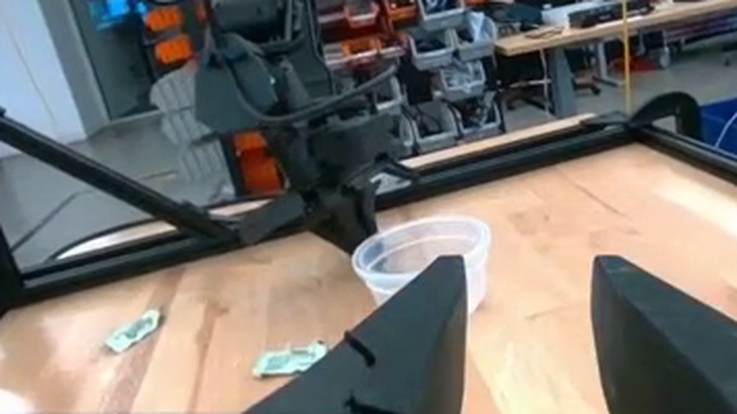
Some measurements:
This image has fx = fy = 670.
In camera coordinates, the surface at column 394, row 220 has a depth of 72 centimetres.
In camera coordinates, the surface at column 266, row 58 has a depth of 55 centimetres.
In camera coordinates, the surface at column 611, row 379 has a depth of 9 centimetres.
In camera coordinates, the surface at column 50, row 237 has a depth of 345 centimetres.
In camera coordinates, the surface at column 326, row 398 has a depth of 6 centimetres.
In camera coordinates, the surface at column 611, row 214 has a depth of 60 centimetres.
